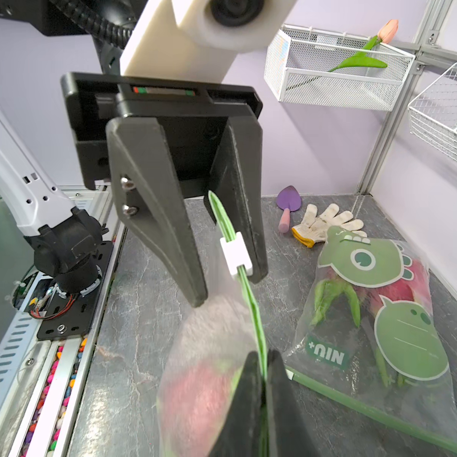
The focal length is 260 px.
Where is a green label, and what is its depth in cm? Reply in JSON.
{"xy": [322, 351], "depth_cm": 40.0}
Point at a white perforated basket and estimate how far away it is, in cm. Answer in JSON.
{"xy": [304, 51], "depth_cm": 57.9}
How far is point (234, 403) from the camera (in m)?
0.069
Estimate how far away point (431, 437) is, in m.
0.350
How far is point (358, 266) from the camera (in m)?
0.461
